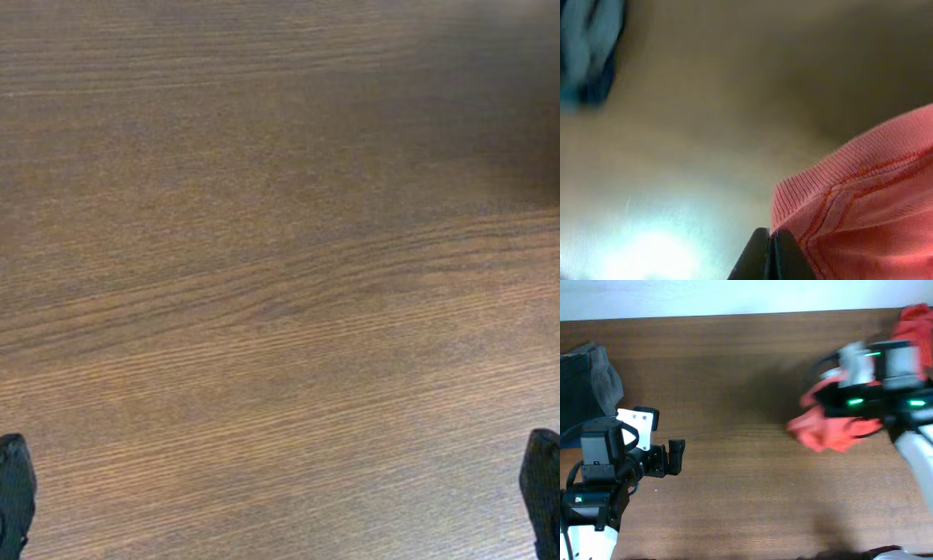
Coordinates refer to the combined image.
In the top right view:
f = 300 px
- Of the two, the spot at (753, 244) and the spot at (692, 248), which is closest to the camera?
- the spot at (753, 244)
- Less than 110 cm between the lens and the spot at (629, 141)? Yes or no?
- yes
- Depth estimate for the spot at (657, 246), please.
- 45.6 cm
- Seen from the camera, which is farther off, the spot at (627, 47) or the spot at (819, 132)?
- the spot at (627, 47)
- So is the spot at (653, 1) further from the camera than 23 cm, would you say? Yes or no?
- yes
